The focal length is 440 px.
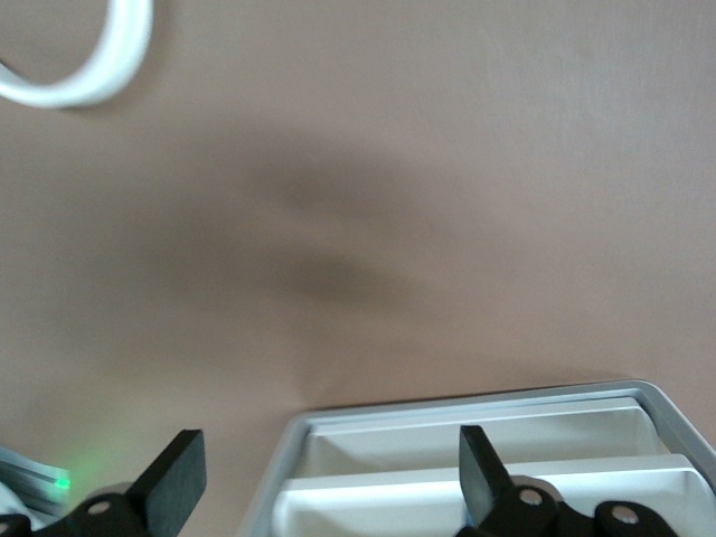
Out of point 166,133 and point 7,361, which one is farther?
point 7,361

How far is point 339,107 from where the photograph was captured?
0.951 feet

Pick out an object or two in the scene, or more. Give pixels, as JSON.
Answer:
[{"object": "white ring", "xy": [78, 63]}]

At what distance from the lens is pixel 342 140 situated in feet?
0.974

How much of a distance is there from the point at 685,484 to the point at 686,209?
6.49 inches

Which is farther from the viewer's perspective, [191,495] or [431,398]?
[431,398]

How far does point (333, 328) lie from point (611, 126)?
239 mm

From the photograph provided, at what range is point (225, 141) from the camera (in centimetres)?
31.0

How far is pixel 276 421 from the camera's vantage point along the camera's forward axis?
0.397 meters

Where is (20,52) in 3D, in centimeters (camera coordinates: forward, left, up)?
(31.1, 24.6, 16.0)

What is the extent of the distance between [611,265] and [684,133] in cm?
9.0

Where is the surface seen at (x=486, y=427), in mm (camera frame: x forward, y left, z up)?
(329, -95, -118)

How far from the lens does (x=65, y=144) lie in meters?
0.332

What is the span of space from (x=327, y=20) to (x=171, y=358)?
0.305m

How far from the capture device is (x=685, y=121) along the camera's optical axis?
25.9 centimetres

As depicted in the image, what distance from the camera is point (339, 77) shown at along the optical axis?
0.928 feet

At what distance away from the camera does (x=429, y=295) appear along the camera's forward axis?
328 millimetres

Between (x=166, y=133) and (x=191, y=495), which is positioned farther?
(x=166, y=133)
